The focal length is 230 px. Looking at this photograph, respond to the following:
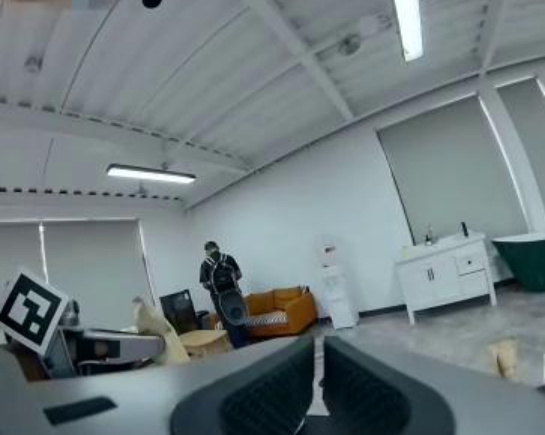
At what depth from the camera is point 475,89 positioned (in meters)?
2.072

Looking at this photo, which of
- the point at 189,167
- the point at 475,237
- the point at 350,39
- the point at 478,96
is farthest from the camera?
the point at 189,167

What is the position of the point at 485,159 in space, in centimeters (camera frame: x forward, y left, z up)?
(207.3, -268.3, 80.2)

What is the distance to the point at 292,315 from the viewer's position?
2.866 m

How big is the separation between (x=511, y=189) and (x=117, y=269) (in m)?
6.182

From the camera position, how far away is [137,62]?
62.06 inches

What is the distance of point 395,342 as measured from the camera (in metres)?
1.834

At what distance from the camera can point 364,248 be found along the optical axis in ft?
9.569

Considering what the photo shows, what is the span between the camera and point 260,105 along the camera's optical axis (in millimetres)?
2573

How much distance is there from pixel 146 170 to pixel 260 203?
6.138 ft

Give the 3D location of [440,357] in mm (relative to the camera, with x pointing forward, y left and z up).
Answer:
(1279, -1285, -1126)

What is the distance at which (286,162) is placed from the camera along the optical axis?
3.658 metres

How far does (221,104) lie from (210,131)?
1.741 feet

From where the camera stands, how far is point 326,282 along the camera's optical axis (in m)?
2.868

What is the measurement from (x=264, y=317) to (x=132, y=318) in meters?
2.477

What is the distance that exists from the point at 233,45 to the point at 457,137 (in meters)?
2.835

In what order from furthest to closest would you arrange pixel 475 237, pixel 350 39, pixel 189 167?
pixel 189 167, pixel 475 237, pixel 350 39

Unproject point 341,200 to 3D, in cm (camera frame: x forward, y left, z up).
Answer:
(312.7, -98.3, 25.6)

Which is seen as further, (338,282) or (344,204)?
(344,204)

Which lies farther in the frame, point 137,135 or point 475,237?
point 137,135

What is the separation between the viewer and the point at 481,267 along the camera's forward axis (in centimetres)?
168.1

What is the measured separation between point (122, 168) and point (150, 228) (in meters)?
2.227

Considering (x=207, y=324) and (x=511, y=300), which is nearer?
(x=511, y=300)
